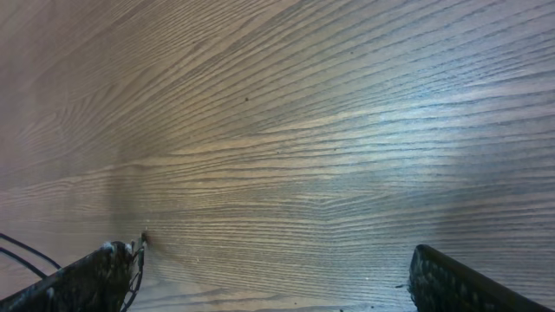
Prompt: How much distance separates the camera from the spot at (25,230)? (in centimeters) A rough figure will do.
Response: about 59 cm

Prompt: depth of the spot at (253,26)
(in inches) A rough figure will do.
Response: about 11 in

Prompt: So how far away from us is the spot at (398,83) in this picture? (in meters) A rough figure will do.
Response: about 0.22 m

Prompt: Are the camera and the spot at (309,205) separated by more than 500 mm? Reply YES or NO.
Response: NO

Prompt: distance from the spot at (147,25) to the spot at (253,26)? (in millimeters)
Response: about 176 mm

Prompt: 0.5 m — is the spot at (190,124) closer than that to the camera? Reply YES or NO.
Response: YES

